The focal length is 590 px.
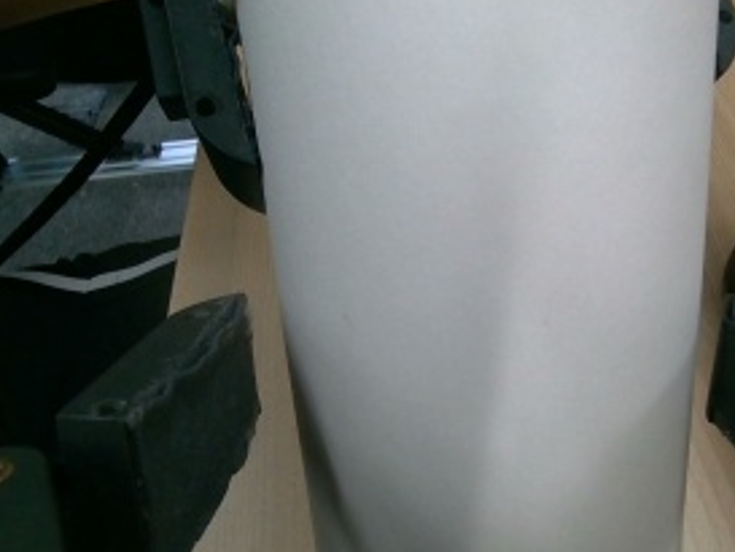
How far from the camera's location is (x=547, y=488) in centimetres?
7.3

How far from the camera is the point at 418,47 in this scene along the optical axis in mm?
71

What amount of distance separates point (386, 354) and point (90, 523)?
1.45 inches

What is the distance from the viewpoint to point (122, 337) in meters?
0.384

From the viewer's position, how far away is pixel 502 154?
61mm

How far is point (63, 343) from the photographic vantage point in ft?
1.257

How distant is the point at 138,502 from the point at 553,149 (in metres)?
0.058

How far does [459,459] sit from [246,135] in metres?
0.059

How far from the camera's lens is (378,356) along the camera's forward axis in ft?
0.239

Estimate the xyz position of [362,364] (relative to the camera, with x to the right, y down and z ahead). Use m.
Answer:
(0.000, 0.011, 0.075)

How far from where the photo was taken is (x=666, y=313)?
0.070 m

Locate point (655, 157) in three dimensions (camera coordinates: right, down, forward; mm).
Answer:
(38, -16, 73)

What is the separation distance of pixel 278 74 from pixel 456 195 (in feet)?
0.119

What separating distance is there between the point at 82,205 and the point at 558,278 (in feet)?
4.553

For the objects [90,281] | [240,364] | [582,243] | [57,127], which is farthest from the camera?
[57,127]

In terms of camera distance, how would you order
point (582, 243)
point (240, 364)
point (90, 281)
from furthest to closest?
point (90, 281)
point (240, 364)
point (582, 243)

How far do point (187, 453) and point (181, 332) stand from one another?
1.8 centimetres

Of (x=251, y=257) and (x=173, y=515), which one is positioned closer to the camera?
(x=173, y=515)

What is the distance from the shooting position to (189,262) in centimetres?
31.4

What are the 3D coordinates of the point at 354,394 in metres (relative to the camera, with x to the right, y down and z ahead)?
(-0.002, 0.016, 0.077)

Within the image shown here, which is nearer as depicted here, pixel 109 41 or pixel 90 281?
pixel 90 281

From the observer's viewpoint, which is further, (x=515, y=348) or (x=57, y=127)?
(x=57, y=127)

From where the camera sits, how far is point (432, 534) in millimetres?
79
